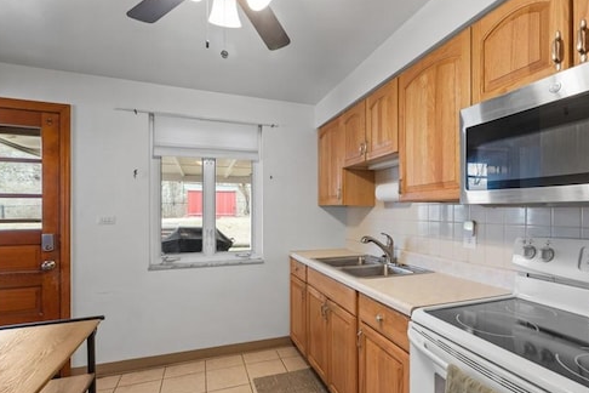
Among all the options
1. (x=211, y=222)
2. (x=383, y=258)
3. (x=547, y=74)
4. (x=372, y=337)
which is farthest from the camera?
(x=211, y=222)

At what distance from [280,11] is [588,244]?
175 centimetres

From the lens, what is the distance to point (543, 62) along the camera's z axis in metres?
1.06

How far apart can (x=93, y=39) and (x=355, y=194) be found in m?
2.10

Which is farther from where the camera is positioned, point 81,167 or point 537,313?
point 81,167

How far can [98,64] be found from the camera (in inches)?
97.5

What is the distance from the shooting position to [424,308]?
1.21m

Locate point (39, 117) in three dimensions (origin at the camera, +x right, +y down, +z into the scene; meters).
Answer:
(-1.90, -0.59, 2.54)

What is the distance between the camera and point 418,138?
5.53ft

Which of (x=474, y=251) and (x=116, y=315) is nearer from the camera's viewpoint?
(x=474, y=251)

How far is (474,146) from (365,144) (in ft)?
3.43

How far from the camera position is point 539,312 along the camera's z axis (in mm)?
1132

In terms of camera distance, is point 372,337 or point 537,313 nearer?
point 537,313

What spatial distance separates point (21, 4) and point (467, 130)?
230 cm

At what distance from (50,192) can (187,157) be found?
102cm

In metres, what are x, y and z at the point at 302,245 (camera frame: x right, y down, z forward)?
(0.09, 0.50, 3.13)

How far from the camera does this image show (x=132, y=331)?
104 inches

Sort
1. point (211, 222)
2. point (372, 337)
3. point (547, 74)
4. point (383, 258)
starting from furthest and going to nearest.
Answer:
1. point (211, 222)
2. point (383, 258)
3. point (372, 337)
4. point (547, 74)

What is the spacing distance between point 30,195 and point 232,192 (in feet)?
4.86

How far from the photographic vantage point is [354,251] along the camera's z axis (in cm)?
298

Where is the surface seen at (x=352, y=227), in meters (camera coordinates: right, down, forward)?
(0.60, 0.32, 3.14)

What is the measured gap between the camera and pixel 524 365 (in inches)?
29.5

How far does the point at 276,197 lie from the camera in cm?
308
